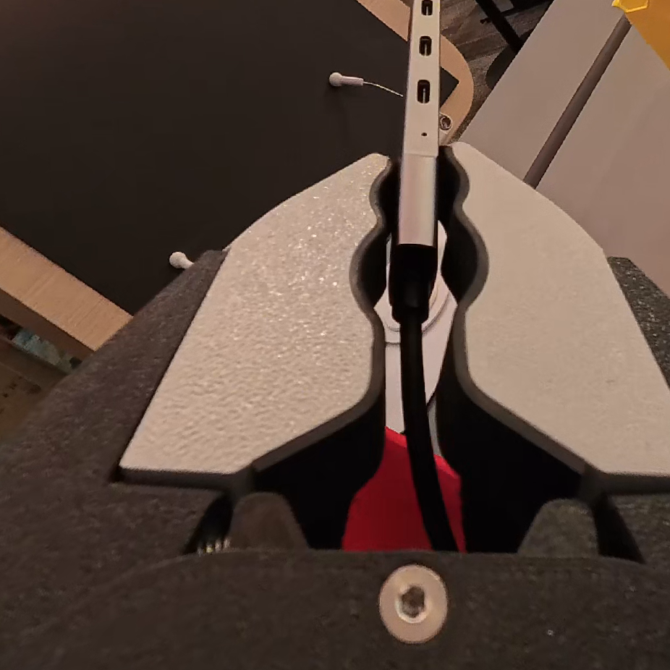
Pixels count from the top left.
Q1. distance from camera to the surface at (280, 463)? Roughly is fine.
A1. Approximately 7 cm.

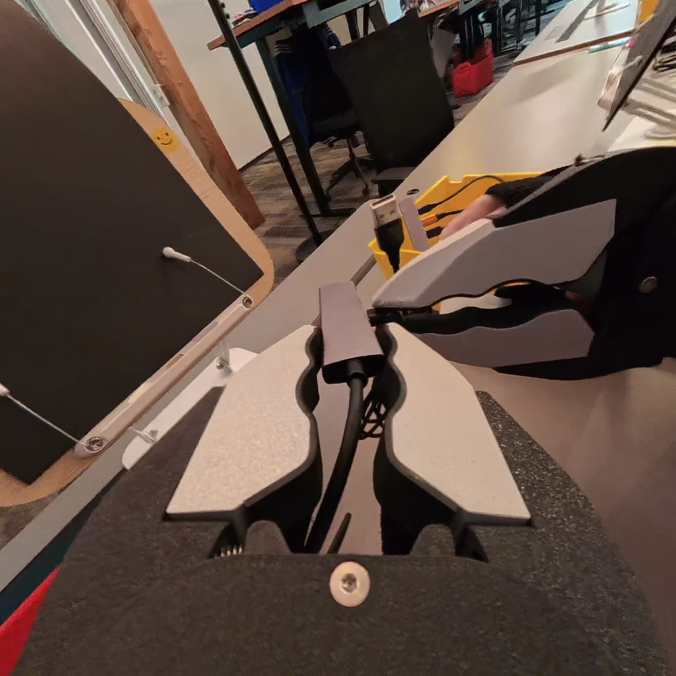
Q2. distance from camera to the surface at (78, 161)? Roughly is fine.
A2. Approximately 32 cm.

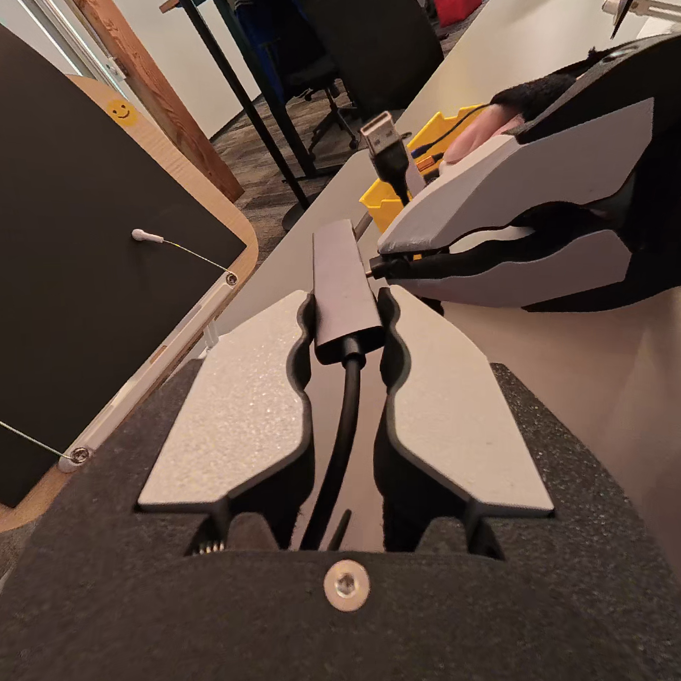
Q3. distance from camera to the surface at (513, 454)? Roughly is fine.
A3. Approximately 7 cm.

